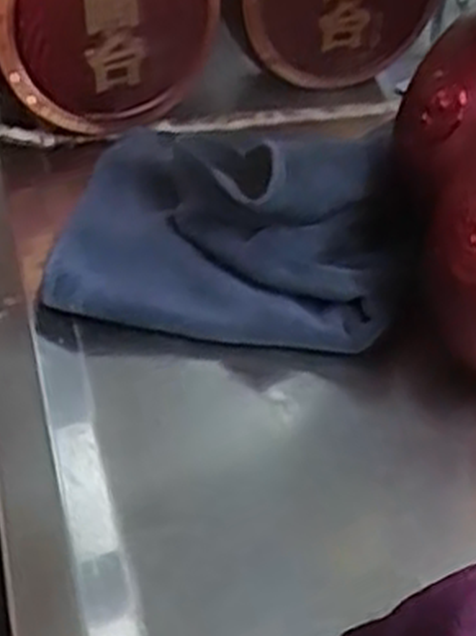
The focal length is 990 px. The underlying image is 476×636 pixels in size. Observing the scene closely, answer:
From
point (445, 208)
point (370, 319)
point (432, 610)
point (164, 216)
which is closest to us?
point (432, 610)

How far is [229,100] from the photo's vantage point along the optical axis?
2.252 feet

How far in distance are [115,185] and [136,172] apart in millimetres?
13

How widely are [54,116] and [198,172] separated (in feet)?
0.364

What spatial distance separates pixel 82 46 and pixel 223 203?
0.128 meters

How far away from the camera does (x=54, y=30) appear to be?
55.2 cm

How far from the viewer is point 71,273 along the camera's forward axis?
48.1cm

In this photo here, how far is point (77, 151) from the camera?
615 mm

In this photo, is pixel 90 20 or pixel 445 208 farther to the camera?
pixel 90 20

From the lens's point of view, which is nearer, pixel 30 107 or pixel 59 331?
pixel 59 331

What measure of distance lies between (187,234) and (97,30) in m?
0.130

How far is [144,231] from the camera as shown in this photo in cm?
52.4

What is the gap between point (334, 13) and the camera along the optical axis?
0.631m

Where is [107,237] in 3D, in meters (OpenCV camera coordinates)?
(-0.066, -0.040, 0.523)

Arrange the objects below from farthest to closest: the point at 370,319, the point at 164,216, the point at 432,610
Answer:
1. the point at 164,216
2. the point at 370,319
3. the point at 432,610

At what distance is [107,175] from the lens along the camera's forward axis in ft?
1.840

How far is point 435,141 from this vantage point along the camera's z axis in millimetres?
453

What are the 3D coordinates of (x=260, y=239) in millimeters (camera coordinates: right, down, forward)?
(12, -38, 493)

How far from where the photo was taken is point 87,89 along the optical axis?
58.2 cm

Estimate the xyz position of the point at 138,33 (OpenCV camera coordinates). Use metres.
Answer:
(-0.054, -0.156, 0.579)

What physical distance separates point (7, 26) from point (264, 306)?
0.206 meters

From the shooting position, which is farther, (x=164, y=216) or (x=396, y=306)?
(x=164, y=216)

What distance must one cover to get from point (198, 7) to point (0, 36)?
0.112 metres
